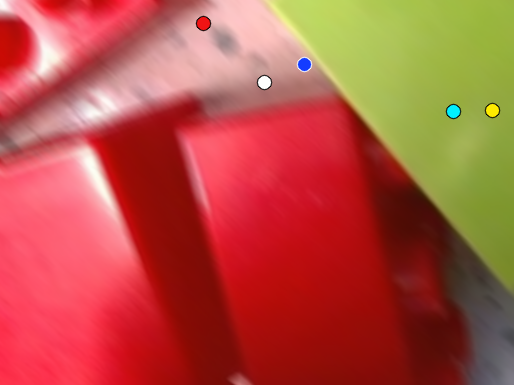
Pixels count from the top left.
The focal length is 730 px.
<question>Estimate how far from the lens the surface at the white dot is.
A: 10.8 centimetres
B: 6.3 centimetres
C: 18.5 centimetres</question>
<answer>A</answer>
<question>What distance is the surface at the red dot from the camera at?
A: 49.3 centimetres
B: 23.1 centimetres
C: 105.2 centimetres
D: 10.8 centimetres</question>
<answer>D</answer>
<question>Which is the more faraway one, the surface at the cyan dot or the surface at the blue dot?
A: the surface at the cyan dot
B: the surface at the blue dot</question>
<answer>B</answer>
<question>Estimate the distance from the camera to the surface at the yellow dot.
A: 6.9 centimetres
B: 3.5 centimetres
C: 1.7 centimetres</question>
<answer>A</answer>
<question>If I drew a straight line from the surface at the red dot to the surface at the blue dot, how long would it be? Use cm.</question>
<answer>1.6 centimetres.</answer>
